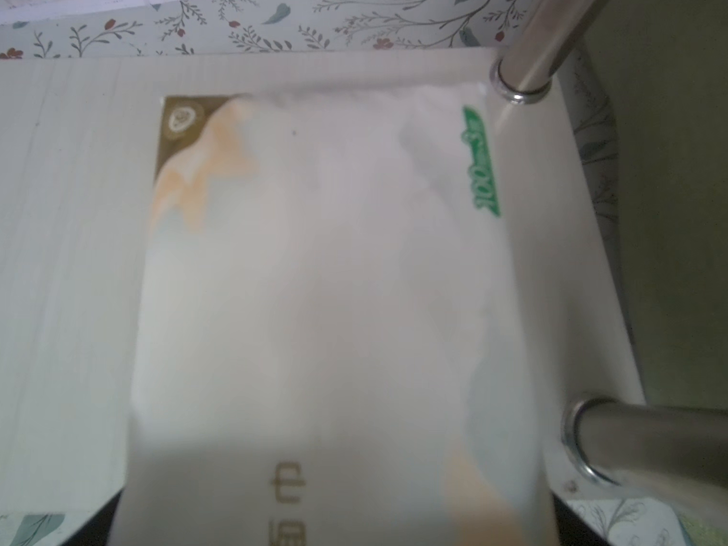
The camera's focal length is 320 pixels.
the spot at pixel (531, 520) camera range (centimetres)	6.1
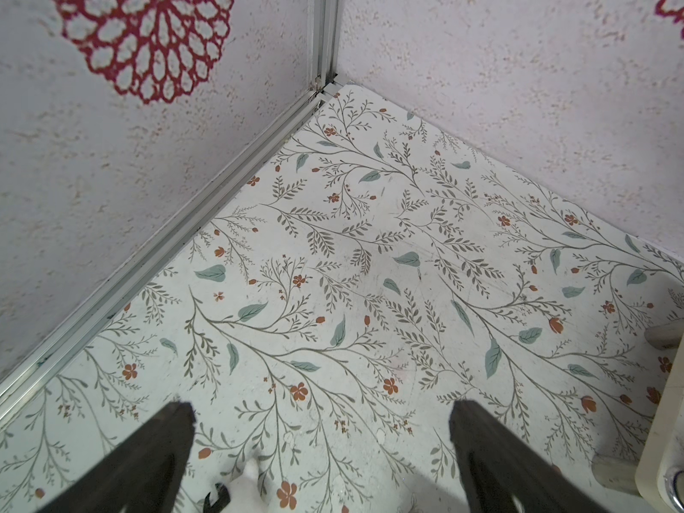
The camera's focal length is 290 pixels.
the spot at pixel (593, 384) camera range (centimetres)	30.7
